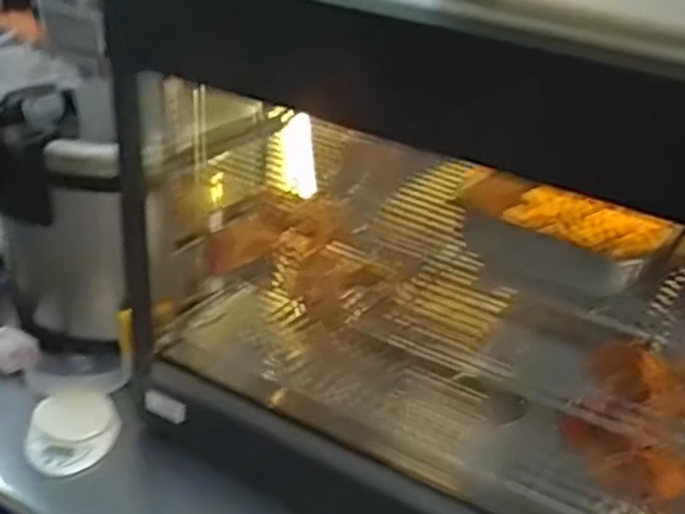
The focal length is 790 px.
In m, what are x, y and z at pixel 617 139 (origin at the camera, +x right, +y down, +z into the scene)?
(0.317, -0.133, 0.937)

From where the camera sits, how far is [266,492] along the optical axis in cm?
101.6

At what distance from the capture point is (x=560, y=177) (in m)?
1.07

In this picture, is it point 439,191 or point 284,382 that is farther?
point 284,382

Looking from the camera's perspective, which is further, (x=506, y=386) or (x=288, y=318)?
(x=288, y=318)

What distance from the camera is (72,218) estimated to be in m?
1.22

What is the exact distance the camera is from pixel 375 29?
112.2cm

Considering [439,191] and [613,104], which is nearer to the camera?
[613,104]

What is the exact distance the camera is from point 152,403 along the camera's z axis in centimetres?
111.5

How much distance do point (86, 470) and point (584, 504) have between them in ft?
2.17

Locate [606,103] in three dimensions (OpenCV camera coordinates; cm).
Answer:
(28.8, -16.5, 89.0)

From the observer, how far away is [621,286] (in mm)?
751

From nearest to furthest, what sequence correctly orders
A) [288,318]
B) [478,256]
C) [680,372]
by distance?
1. [680,372]
2. [478,256]
3. [288,318]

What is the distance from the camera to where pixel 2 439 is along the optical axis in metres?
1.25

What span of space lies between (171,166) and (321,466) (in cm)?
42.9

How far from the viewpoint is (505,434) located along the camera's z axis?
0.92 meters

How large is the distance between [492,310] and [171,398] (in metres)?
0.46

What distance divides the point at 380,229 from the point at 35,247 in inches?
22.16

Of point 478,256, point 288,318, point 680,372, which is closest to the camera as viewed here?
point 680,372

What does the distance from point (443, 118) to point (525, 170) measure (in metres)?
0.14

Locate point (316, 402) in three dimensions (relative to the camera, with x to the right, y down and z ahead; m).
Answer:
(-0.039, 0.216, 1.157)

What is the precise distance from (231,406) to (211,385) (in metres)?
0.04

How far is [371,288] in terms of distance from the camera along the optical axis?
3.547 ft
